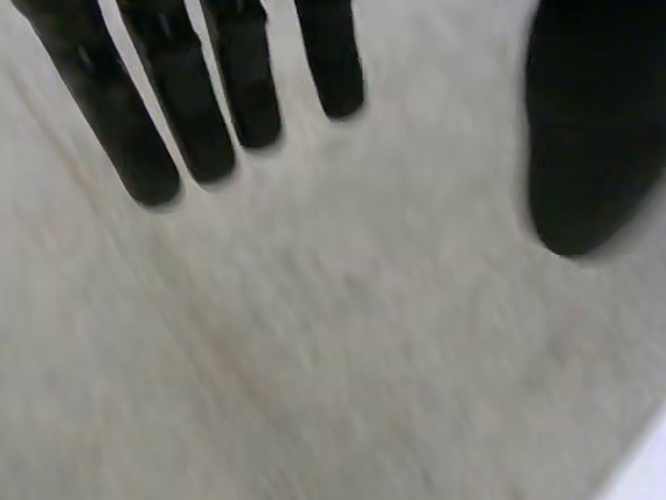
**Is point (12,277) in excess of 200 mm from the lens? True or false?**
true

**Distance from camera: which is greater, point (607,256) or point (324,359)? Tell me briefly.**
I think point (607,256).

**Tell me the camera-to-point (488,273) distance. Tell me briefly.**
It's roughly 752 mm from the lens.

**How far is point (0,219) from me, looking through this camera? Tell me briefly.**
The camera is 565 mm from point (0,219).

